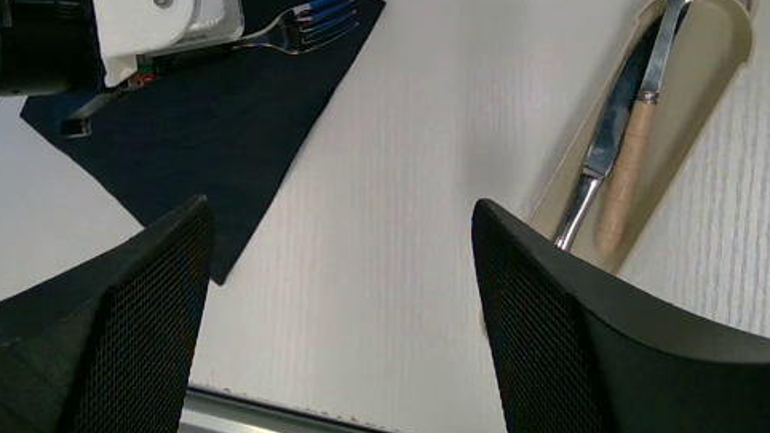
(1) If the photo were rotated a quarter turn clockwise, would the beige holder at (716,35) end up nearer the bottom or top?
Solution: Bottom.
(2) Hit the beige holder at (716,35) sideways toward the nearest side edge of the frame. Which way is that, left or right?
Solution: Right.
